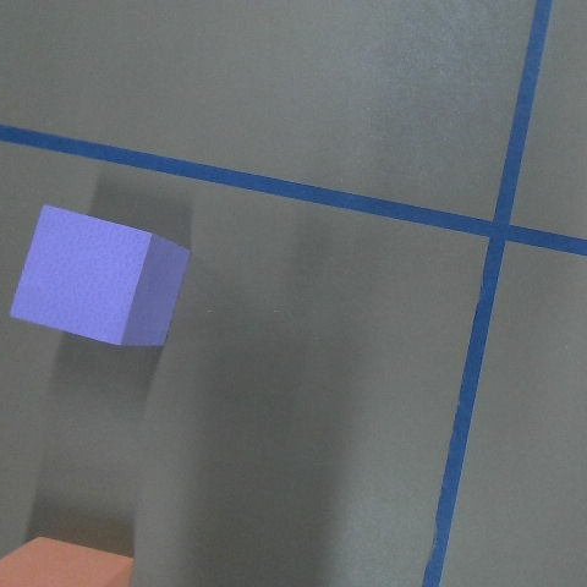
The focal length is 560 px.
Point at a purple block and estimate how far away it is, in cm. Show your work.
Location: (97, 292)
Endpoints: (85, 336), (116, 224)
Span in the image = √((116 - 85)² + (336 - 224)²) = 116 px
Actual span ≈ 5.9 cm
Depth = focal length · actual span / span in the image = 560 · 5.9 / 116 = 28.5 cm
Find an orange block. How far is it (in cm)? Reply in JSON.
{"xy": [53, 566], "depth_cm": 30.9}
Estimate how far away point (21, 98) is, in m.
0.358
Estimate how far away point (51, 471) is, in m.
0.342
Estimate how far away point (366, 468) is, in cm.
34.0
